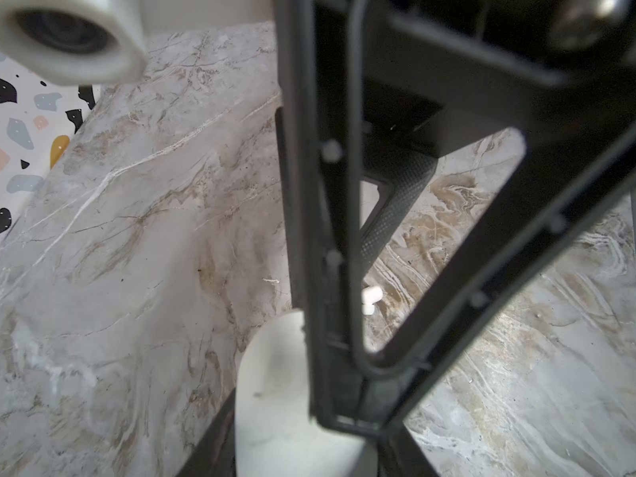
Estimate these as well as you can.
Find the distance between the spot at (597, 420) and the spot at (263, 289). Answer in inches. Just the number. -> 11.1
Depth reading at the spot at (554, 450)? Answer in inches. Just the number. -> 7.8
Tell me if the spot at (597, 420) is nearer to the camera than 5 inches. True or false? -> False
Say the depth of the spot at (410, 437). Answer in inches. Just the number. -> 2.7
